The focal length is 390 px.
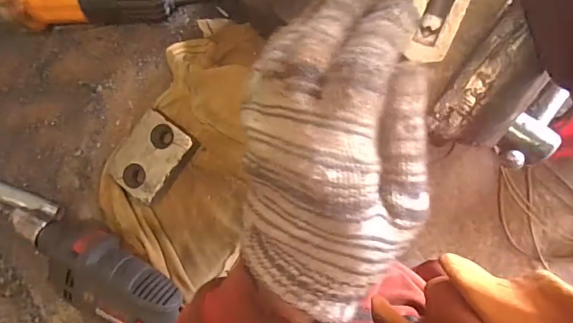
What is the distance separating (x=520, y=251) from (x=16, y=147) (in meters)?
1.314

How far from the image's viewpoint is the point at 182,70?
18.47 inches

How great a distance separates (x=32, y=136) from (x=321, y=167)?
48.1 centimetres

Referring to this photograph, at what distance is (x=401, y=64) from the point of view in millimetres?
192

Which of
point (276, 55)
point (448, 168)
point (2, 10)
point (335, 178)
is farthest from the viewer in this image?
point (448, 168)

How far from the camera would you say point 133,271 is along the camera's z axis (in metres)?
0.431

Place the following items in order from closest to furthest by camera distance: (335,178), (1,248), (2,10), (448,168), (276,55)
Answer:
(335,178) < (276,55) < (2,10) < (1,248) < (448,168)

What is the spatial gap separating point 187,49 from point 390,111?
35.2 centimetres

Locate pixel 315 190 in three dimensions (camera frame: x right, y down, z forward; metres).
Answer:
(0.012, 0.013, 0.178)

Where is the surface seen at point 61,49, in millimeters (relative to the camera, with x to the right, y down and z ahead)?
(-308, -153, 499)

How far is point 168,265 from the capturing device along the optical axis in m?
0.476

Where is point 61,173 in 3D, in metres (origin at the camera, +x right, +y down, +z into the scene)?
(-0.305, 0.017, 0.501)

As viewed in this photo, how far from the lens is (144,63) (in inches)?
19.54

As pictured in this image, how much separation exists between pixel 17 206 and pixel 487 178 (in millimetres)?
1232

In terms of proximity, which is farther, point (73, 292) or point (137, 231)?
point (137, 231)

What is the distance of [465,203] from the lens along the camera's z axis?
1.292 meters

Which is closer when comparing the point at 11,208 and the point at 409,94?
the point at 409,94

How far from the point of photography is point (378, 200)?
0.190 meters

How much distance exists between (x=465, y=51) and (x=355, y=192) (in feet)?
0.493

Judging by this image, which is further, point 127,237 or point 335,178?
point 127,237

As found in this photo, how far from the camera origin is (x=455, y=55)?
0.270 metres

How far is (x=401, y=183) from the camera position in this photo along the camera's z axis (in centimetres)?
19.3

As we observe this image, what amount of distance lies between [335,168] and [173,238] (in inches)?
14.18
